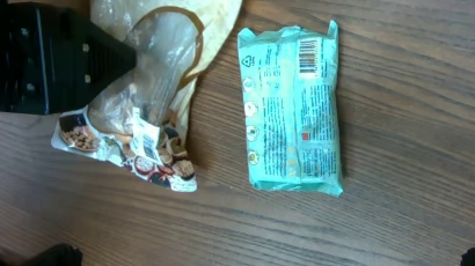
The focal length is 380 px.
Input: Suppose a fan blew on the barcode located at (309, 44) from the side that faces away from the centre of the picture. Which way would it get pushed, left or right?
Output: left
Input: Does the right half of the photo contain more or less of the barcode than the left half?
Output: more
